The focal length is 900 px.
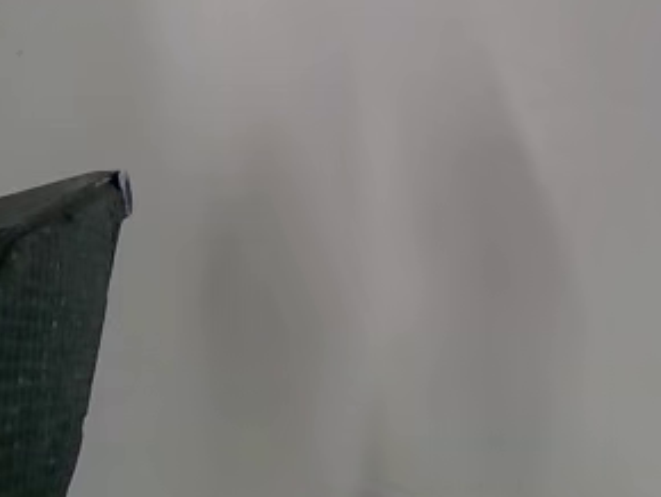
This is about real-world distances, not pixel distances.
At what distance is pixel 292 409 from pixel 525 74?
0.247 ft

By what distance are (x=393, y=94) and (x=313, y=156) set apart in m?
0.020

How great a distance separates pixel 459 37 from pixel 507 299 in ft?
0.173

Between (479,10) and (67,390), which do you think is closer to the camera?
(67,390)

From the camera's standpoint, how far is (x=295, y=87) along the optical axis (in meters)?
0.159

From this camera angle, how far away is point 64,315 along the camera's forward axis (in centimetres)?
8.6

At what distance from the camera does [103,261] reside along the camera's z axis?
3.87 inches

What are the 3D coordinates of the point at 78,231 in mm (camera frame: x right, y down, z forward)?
(-24, -2, 90)

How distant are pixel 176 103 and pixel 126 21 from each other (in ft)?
0.064

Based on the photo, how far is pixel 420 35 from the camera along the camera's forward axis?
0.166 meters

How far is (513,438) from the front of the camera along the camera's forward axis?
0.444ft

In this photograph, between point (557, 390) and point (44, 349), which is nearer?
point (44, 349)

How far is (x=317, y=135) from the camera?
15.5cm

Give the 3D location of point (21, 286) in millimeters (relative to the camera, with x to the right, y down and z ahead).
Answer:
(-25, 3, 77)

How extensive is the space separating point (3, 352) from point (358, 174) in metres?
0.087

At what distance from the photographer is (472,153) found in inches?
6.13

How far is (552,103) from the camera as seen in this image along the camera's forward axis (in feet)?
0.528

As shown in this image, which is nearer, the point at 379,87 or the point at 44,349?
the point at 44,349

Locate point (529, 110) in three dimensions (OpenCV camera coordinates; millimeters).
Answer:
(36, -25, 160)

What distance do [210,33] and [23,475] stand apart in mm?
103

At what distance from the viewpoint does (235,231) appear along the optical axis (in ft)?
0.478
